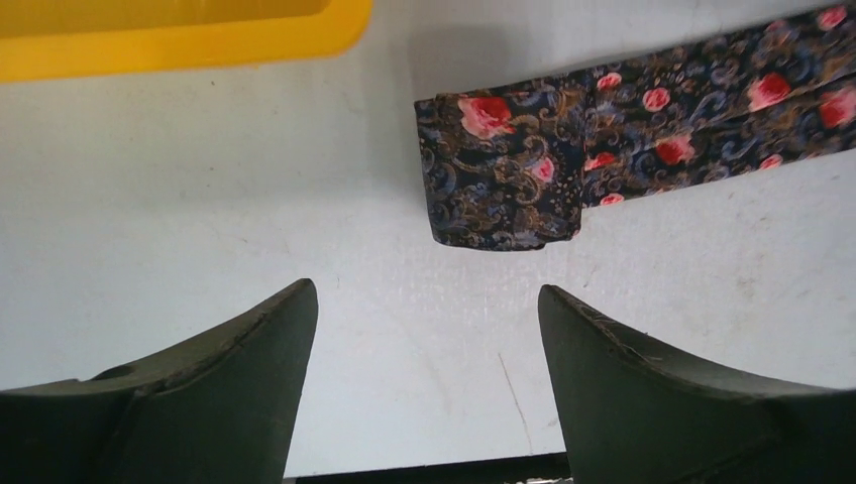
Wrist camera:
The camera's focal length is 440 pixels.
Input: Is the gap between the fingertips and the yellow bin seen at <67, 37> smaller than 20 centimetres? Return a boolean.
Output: True
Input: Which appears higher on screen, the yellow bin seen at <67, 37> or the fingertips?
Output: The yellow bin seen at <67, 37>
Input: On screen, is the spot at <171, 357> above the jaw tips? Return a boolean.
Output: False
